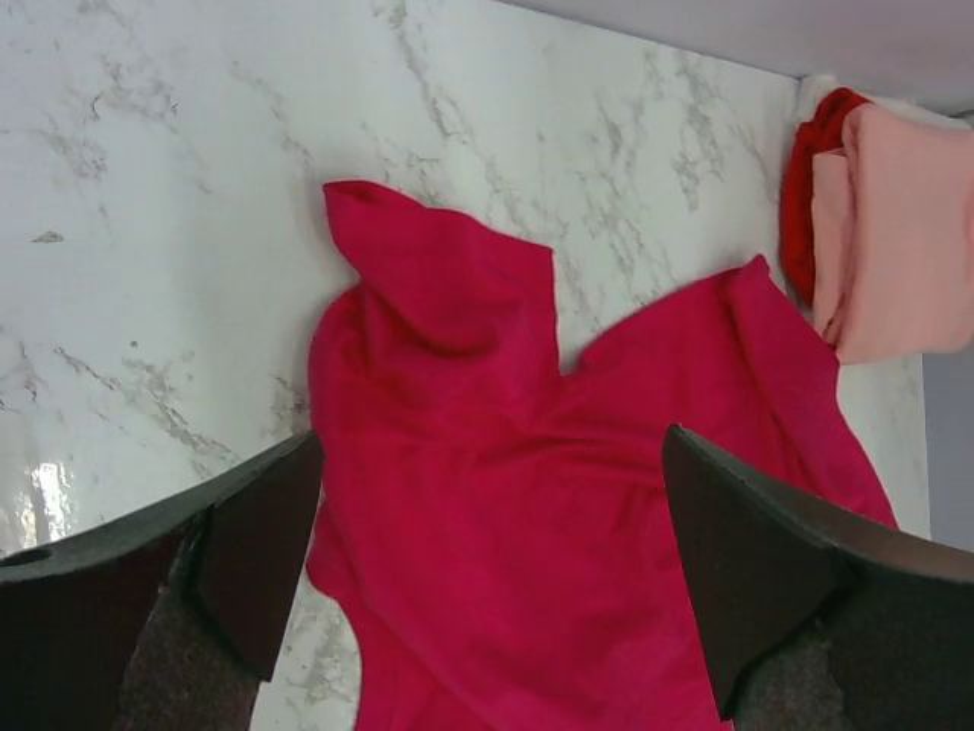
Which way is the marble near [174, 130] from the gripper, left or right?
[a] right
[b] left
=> b
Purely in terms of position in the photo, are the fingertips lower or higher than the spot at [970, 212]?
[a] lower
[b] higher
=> a
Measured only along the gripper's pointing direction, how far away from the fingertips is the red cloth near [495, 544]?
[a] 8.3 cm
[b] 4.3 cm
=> a
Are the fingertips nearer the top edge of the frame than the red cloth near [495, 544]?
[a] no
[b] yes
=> b
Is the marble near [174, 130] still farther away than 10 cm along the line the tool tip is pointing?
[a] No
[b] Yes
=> b
